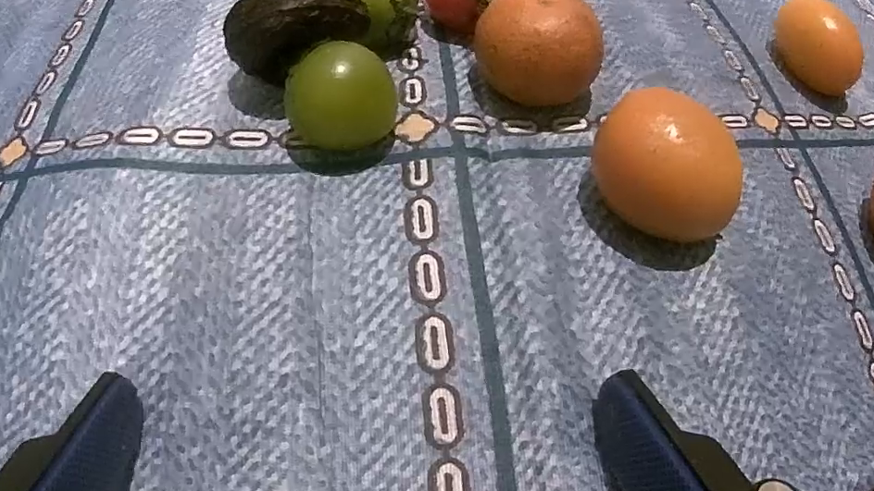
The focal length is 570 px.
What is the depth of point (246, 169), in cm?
15.2
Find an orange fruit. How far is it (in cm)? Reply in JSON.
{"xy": [666, 162], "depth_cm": 11.9}
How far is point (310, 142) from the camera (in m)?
0.150
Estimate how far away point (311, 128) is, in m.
0.144
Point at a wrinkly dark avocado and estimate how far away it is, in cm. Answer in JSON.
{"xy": [280, 20], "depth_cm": 14.5}
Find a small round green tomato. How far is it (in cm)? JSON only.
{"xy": [342, 91], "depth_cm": 14.0}
